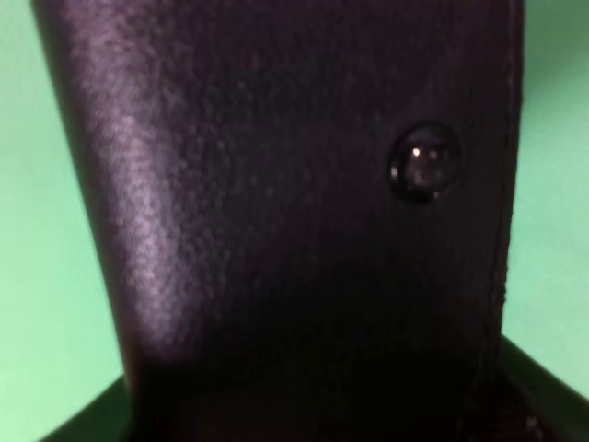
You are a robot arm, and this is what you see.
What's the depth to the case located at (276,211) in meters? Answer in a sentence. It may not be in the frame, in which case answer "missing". The case located at (276,211) is at a depth of 0.069 m.
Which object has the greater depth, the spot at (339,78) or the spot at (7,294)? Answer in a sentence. Measured from the camera, the farther of the spot at (339,78) and the spot at (7,294) is the spot at (7,294).
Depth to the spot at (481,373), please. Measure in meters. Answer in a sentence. Along the camera's viewing axis, the spot at (481,373) is 0.076 m out.
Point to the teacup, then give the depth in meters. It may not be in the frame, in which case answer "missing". missing
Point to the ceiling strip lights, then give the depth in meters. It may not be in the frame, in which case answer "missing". missing
